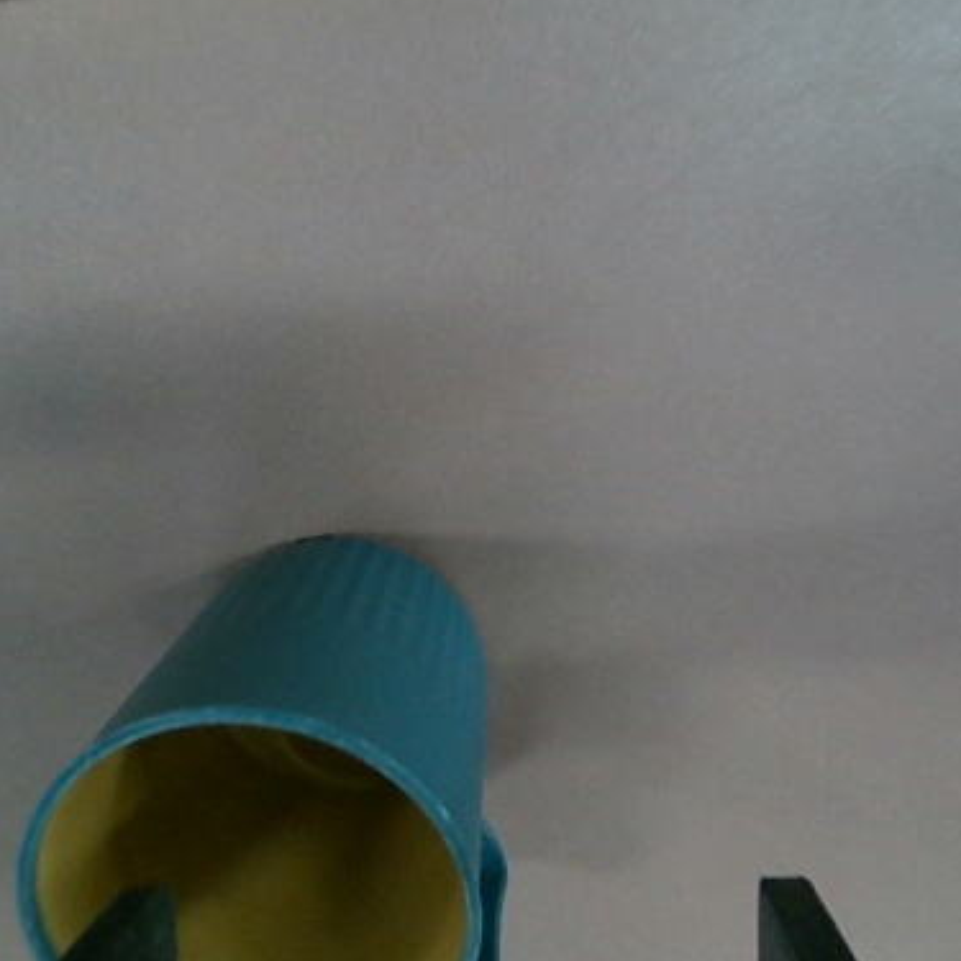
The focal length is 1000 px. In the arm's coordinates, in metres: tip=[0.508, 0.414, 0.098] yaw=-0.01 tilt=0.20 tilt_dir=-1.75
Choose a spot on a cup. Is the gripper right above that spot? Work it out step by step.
Cup: pixel (285, 777)
Going straight down, the gripper lands at: (471, 880)
Gap right in the image ≈ -0.055 m
Gap up in the image ≈ -0.030 m, after correcting for the viewing angle (in raw pixels, the point is above the landing spot)
Image right, in the arm's axes = (cos(yaw), sin(yaw)) = (cos(-0.01), sin(-0.01)) = (1.000, -0.010)
Image up, in the arm's axes = (-sin(yaw), cos(yaw)) = (0.010, 1.000)
Move = gap right · image right + gap up · image up = -0.055 · (1.000, -0.010) + (-0.030) · (0.010, 1.000) = (-0.055, -0.029) m
New position = tip + move = (0.508, 0.414) + (-0.055, -0.029) = (0.453, 0.385) m
Distance to move = √((-0.055)² + (-0.029)²) = 0.062 m
Lined up (within 0.02 m)? 0.062 ≥ 0.02, so no
